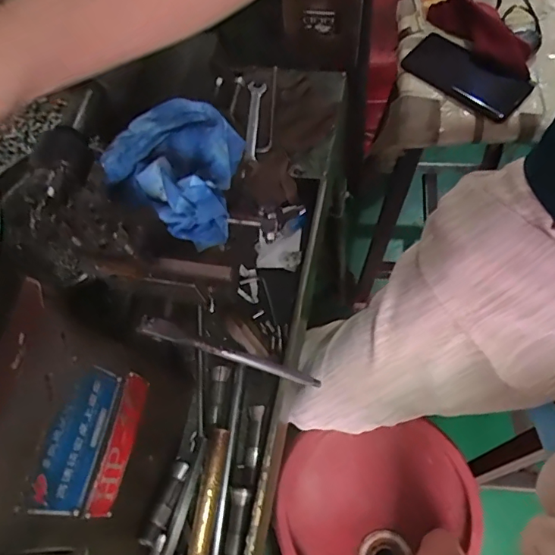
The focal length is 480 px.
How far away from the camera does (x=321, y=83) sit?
2.034 ft

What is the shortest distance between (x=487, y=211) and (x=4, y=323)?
1.264 feet

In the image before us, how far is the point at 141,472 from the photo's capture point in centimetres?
45.9

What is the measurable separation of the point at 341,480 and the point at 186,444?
0.328 metres

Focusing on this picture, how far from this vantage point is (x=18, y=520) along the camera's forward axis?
29.2 cm

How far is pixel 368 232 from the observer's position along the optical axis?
1.400m

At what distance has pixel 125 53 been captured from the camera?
0.902 feet

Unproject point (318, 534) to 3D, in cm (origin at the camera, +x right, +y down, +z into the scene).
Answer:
(6.0, 38.3, 71.4)

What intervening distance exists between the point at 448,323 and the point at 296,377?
0.154 metres

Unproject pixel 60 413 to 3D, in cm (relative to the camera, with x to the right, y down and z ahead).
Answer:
(-14.5, 9.1, 32.0)

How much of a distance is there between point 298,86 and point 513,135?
286 millimetres

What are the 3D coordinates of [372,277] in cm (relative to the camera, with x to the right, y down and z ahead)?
(21.9, -0.1, 110.6)

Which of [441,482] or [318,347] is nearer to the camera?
[318,347]

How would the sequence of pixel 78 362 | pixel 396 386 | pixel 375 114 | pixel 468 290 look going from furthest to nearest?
1. pixel 375 114
2. pixel 396 386
3. pixel 468 290
4. pixel 78 362

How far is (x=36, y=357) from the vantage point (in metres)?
0.299

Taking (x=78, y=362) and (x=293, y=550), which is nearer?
(x=78, y=362)

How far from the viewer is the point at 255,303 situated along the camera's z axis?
1.830 ft

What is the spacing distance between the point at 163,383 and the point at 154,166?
23.5 centimetres

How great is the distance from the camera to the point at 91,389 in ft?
1.139

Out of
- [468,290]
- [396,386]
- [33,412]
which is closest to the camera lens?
[33,412]

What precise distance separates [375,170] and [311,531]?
881 millimetres

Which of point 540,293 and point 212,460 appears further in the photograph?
point 212,460

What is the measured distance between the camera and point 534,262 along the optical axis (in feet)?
1.290
